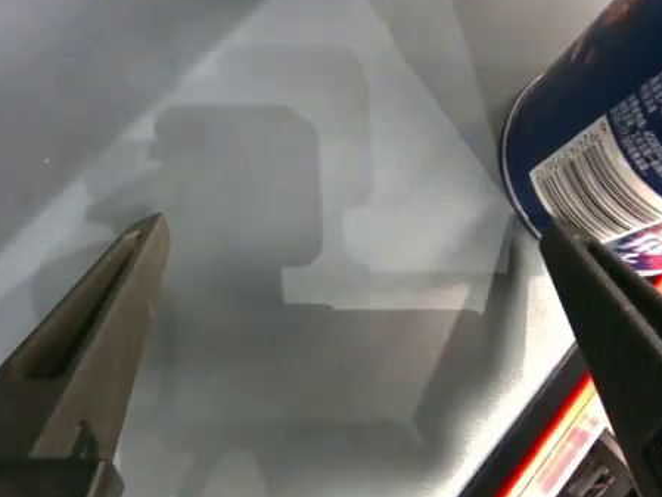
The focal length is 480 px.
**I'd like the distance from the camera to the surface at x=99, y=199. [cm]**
The depth is 14.1 cm.

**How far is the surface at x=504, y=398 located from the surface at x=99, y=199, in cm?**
About 12.7 cm.

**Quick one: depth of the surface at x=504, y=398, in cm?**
It's 12.9 cm away.

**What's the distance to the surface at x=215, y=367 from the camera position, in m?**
Close to 0.131 m.

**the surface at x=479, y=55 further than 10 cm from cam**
Yes.

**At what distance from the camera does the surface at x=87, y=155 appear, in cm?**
I'd say 14.4 cm.

